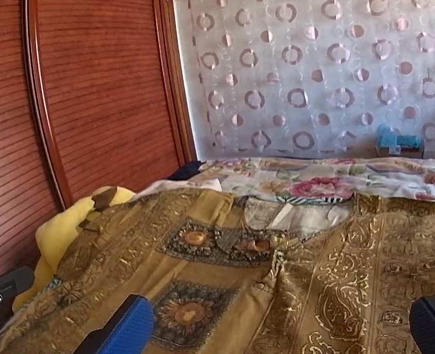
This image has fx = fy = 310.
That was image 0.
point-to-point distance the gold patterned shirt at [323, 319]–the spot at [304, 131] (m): 2.00
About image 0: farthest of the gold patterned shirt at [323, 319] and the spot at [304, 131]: spot at [304, 131]
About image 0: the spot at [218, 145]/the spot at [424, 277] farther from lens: spot at [218, 145]
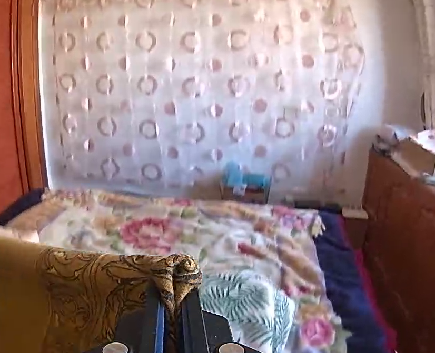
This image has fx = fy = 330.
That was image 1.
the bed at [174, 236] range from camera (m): 1.33
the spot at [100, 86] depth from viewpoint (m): 2.18
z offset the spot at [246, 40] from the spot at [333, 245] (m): 0.69
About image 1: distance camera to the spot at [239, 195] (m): 2.09
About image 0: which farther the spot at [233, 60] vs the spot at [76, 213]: spot at [233, 60]
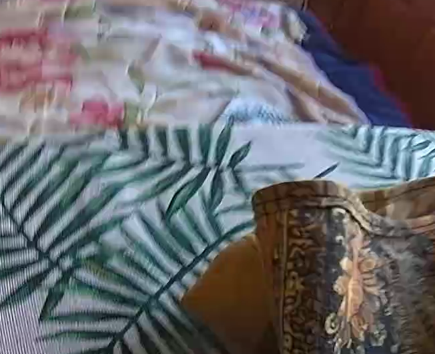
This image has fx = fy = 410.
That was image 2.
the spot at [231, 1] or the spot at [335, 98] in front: spot at [335, 98]
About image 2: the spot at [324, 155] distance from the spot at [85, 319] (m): 0.16
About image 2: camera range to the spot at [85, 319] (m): 0.13
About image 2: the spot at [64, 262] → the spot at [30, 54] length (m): 0.78
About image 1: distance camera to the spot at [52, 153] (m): 2.37
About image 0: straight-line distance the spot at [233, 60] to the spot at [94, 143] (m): 1.44
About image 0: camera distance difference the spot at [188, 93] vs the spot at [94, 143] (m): 1.40
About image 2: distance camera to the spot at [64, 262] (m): 0.15
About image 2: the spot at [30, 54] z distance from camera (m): 0.78
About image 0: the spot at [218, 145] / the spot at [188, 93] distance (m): 0.49
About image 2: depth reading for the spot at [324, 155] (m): 0.23
